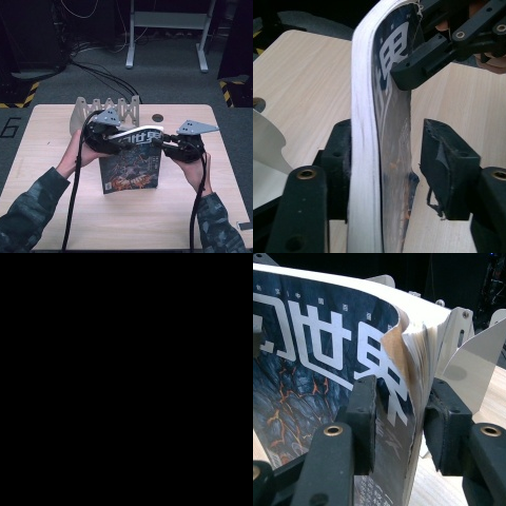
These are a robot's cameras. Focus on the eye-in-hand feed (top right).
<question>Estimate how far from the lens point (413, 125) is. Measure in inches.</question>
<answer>15.7 inches from the camera.</answer>
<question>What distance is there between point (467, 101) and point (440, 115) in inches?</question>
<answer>About 2.5 inches apart.</answer>
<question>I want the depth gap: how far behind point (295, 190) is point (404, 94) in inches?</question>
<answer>Estimated 4.6 inches.</answer>
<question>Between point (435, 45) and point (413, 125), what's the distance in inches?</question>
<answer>It's about 10.2 inches.</answer>
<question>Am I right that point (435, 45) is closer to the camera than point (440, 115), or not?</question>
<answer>yes</answer>
